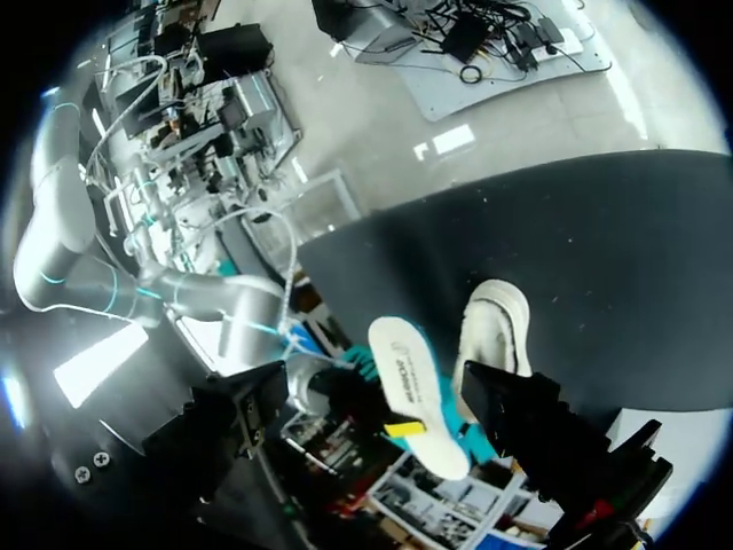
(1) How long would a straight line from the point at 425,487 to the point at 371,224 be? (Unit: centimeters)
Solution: 273.7cm
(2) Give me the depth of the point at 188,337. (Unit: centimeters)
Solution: 357.6cm
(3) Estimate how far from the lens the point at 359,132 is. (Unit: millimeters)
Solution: 1131mm
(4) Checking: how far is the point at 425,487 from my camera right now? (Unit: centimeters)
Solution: 182.4cm
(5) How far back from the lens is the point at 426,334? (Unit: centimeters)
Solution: 45.2cm
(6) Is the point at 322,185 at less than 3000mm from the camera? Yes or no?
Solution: Yes
